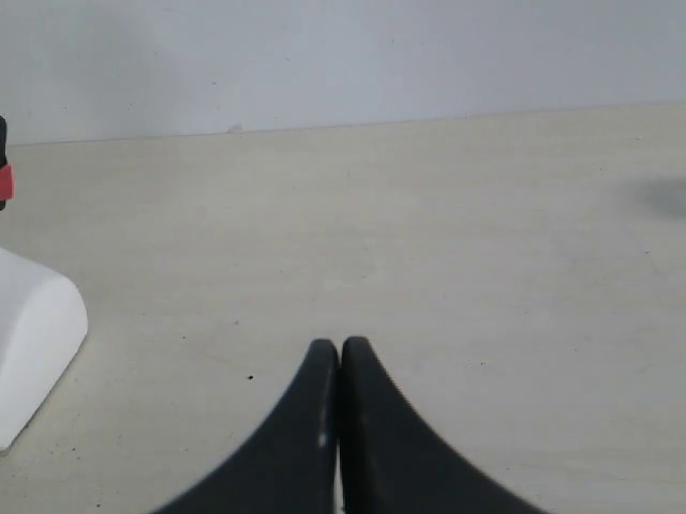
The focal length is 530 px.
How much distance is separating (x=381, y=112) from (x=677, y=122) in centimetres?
33.6

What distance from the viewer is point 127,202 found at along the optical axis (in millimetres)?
569

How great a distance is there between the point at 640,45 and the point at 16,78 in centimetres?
75.6

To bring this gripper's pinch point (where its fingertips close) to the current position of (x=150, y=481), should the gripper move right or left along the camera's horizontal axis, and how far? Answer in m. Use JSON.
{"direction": "left", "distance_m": 0.107}

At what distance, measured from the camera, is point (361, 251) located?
0.457 metres

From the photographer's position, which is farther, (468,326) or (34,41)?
(34,41)

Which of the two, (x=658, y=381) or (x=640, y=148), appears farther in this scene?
(x=640, y=148)

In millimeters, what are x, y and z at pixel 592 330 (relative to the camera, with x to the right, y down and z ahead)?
(169, 64, 358)

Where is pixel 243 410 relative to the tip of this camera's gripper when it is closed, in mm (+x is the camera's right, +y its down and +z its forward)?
(-61, 78, 212)

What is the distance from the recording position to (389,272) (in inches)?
16.94

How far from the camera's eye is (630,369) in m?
0.329

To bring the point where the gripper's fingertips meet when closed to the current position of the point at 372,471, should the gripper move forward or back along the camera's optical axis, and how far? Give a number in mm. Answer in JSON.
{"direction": "back", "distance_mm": 51}

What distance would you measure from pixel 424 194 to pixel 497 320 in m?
0.184

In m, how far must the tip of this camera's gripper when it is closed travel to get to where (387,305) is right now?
0.280

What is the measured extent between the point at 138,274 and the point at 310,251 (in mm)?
150

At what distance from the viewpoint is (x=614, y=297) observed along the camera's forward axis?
382mm

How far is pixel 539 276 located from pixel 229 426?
0.250 metres

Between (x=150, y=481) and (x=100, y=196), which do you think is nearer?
(x=150, y=481)

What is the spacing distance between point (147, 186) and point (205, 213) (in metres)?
0.105

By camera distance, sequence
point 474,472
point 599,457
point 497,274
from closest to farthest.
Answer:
point 474,472 → point 599,457 → point 497,274

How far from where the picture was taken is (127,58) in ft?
2.151

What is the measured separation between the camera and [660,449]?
0.285 meters

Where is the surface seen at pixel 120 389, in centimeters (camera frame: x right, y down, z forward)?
(-14.8, 10.3, 35.7)

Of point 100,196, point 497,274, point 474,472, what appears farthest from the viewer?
point 100,196

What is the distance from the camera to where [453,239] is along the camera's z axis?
18.05 inches

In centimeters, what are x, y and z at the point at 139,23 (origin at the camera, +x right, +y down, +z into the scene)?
(-23.8, -25.0, 62.9)

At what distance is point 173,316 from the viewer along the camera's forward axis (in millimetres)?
412
